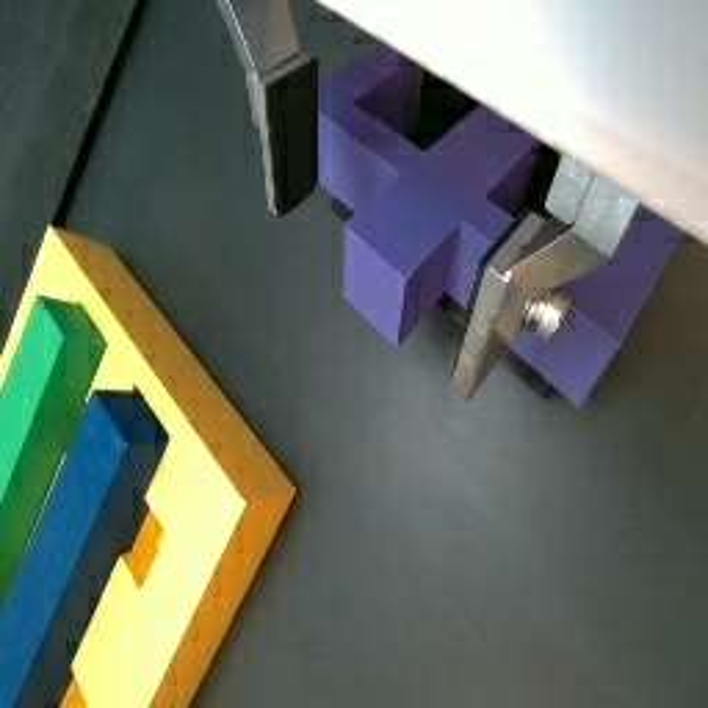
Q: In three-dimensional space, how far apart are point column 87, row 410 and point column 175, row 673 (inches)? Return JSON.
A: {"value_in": 4.9}
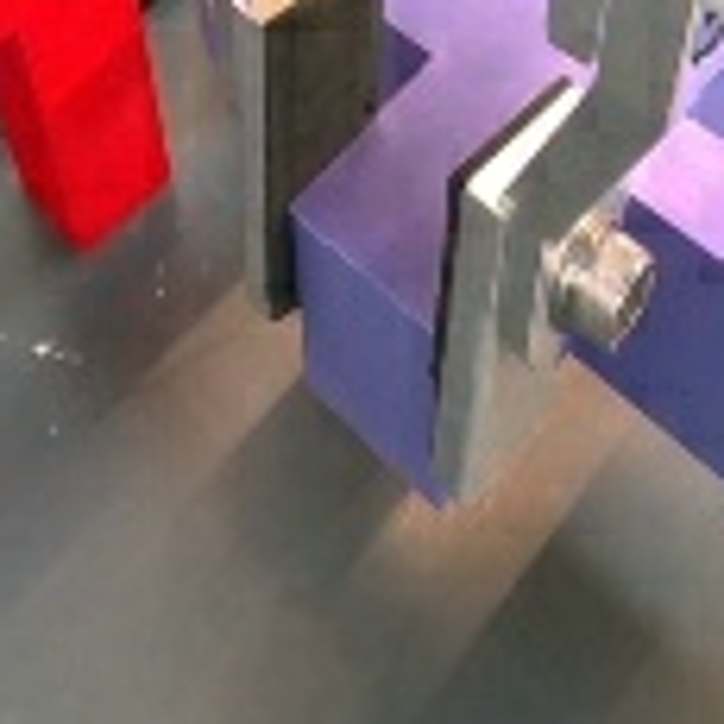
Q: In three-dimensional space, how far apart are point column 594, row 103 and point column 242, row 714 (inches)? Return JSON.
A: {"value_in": 4.7}
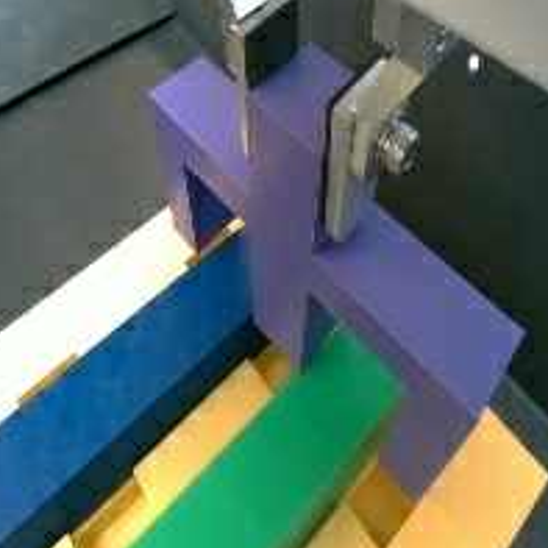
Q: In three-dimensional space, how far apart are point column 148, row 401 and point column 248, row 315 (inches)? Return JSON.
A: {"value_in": 2.2}
